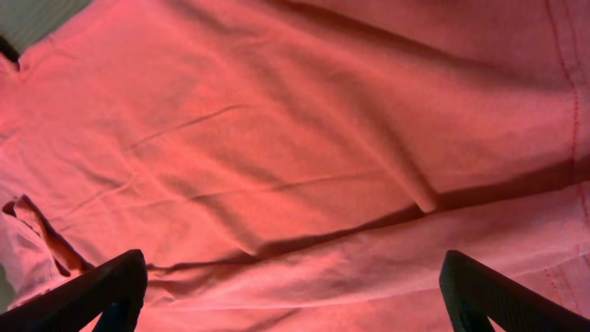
1. Measure how far the red fabric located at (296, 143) is from the gripper's fingertips. A rough figure will do.
~13 centimeters
